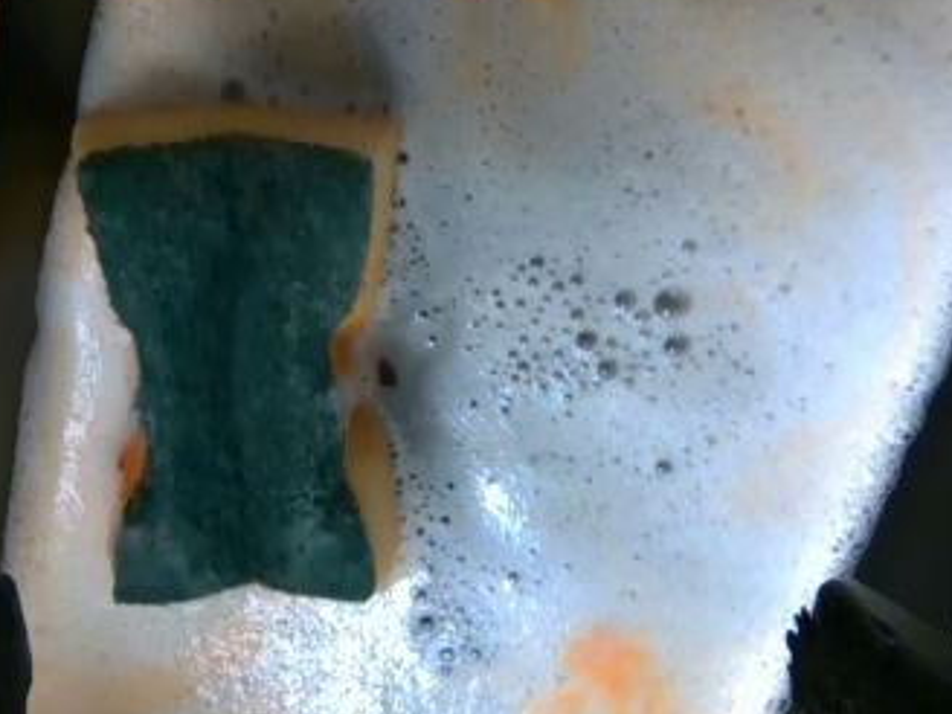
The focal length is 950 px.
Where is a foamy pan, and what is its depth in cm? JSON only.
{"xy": [788, 117], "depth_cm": 18.0}
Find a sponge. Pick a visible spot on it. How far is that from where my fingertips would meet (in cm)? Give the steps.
Where the fingertips would meet: pixel (404, 627), depth ≈ 9.5 cm
Sponge: pixel (239, 361), depth ≈ 16.9 cm
Forward = object depth − fingertip depth = 16.9 − 9.5 = 7.4 cm
Right of the fingertips ≈ -3.0 cm
Down from the fingertips ≈ -2.2 cm
Straight-line distance = √(forward² + right² + down²) = √(7.4² + (-3.0)² + (-2.2)²) = 8.3 cm
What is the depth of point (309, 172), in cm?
15.9
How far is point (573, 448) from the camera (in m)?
0.199
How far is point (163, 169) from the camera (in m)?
0.156
